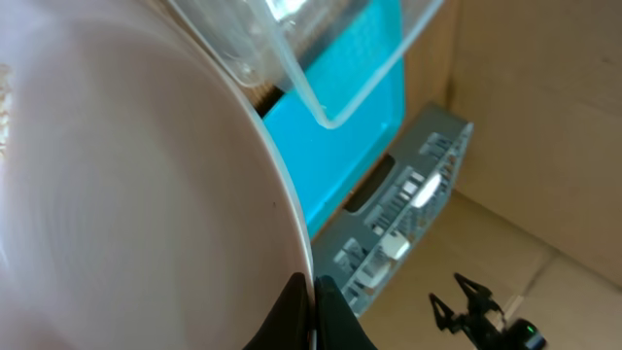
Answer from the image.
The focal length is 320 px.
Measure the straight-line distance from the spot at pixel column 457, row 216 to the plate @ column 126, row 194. 123.8 centimetres.
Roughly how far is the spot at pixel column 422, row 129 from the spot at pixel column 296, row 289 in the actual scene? 66.0 centimetres.
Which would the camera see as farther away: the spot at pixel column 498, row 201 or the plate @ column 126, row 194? The spot at pixel column 498, row 201.
